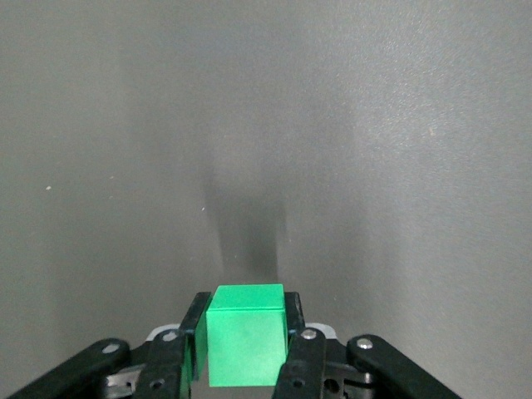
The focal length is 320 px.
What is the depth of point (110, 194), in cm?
22.3
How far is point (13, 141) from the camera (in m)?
0.236
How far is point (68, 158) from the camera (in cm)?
22.7
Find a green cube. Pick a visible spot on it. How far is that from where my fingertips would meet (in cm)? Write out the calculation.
Where the fingertips would meet: pixel (248, 324), depth ≈ 16.4 cm
Green cube: pixel (246, 315), depth ≈ 12.8 cm
Ahead = object depth - fingertip depth = 12.8 - 16.4 = -3.6 cm
Right of the fingertips ≈ 0.2 cm
Down from the fingertips ≈ -1.8 cm
Total distance = sqrt(ahead^2 + right^2 + down^2) = sqrt((-3.6)^2 + 0.2^2 + (-1.8)^2) = 4.0 cm
